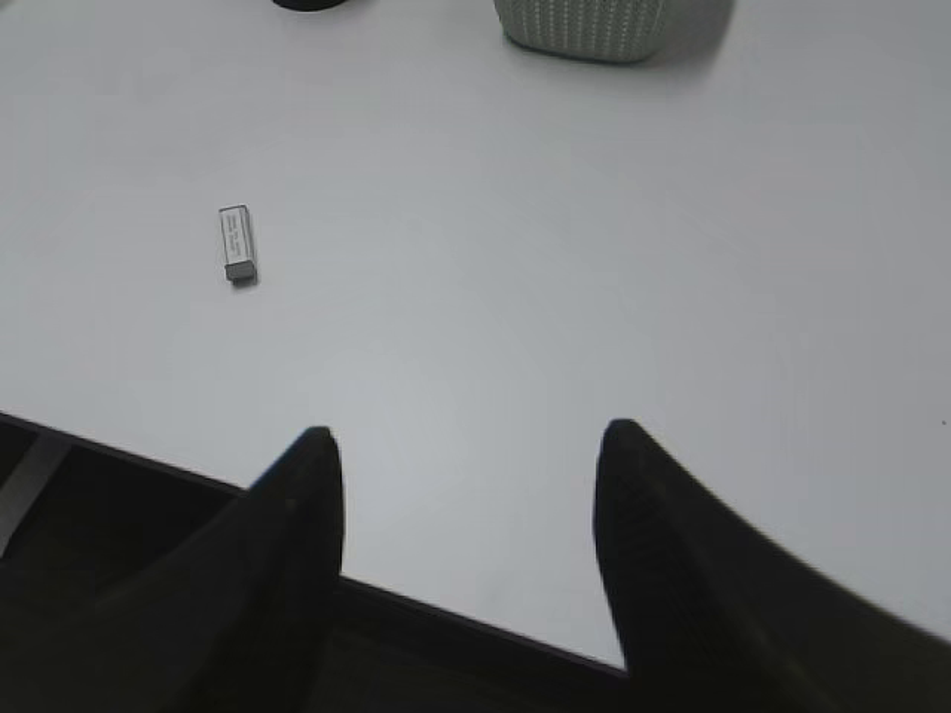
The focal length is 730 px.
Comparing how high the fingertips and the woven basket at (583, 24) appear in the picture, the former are lower.
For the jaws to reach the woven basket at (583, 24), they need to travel 84 mm to the right, 56 mm up and 435 mm forward.
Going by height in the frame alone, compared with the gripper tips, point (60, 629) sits lower.
